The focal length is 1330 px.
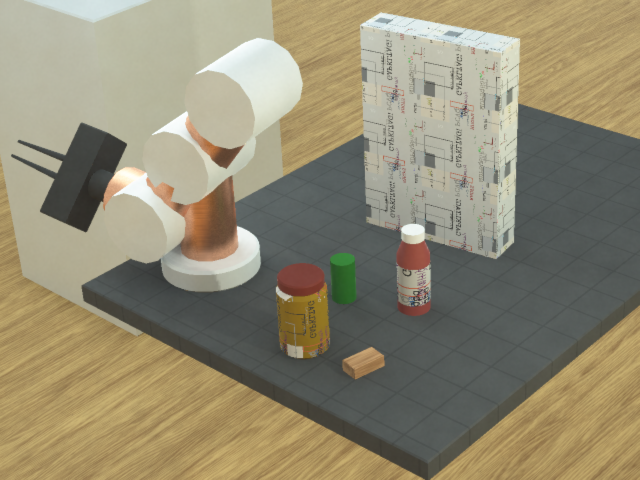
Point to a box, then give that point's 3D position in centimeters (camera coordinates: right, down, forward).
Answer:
(440, 131), at (16.7, -15.1, 184.7)

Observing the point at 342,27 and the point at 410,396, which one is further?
the point at 342,27

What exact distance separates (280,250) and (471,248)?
277 millimetres

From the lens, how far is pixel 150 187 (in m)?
1.82

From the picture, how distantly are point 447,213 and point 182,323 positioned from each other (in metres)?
0.41

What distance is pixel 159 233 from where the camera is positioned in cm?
180.8

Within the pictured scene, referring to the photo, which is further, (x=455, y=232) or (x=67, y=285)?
(x=67, y=285)

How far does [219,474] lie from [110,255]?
0.64 metres

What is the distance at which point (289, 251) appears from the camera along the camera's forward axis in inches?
76.34

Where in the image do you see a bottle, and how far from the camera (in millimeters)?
[413, 272], 1743 millimeters

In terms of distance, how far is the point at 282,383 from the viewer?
1659 millimetres

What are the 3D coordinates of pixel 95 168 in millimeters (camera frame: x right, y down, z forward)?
(-323, -103, 1914)

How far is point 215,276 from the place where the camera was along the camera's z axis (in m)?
1.83

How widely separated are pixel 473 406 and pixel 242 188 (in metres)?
1.69

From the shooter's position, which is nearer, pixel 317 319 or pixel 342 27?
pixel 317 319

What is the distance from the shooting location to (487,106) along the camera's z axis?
1.78m

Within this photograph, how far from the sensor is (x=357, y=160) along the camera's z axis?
2.18 m

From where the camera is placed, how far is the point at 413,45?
180.8 cm

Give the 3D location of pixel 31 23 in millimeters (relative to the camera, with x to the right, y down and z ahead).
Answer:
(-622, -467, 2870)
